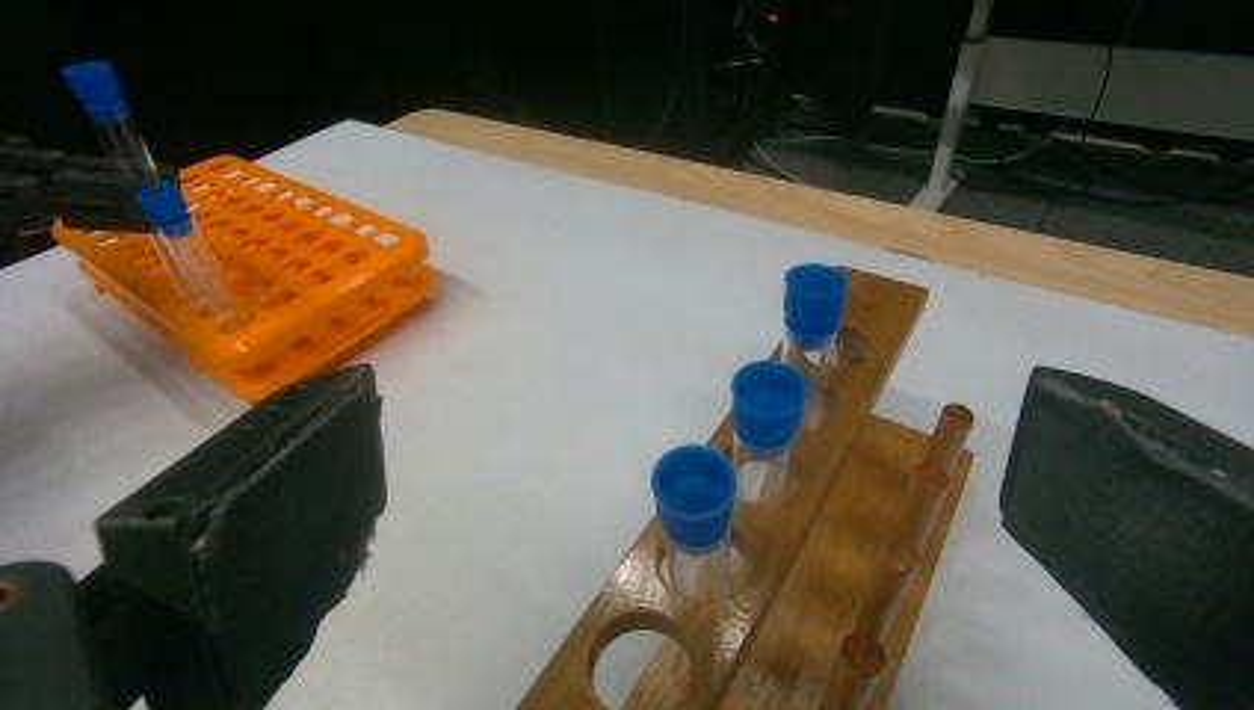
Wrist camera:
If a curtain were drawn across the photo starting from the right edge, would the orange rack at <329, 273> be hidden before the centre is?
no
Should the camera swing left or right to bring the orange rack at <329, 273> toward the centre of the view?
left
